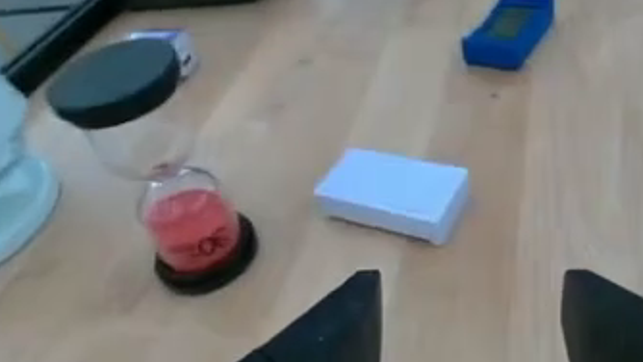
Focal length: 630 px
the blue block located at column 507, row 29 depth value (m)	0.348
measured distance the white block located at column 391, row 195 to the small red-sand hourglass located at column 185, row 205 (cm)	8.4
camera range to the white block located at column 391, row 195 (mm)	263
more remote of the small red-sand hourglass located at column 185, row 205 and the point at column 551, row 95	point at column 551, row 95
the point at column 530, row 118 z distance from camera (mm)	304
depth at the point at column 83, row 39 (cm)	51.0
